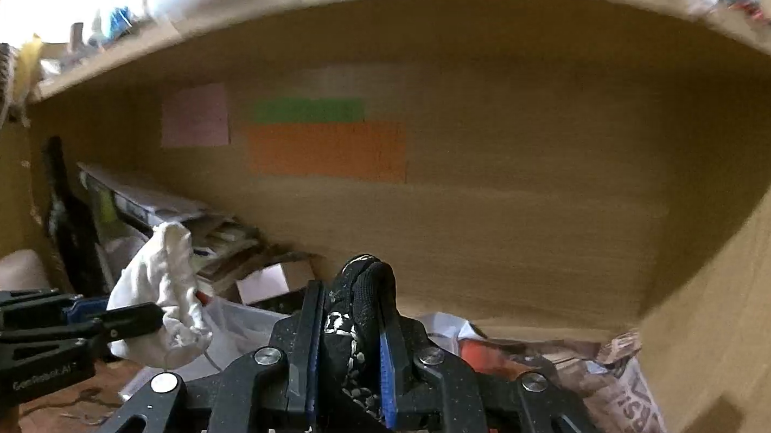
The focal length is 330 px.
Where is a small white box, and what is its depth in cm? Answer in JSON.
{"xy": [273, 281], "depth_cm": 37.2}
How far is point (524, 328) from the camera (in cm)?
34.7
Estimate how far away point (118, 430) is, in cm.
4.6
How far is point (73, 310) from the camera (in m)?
0.147
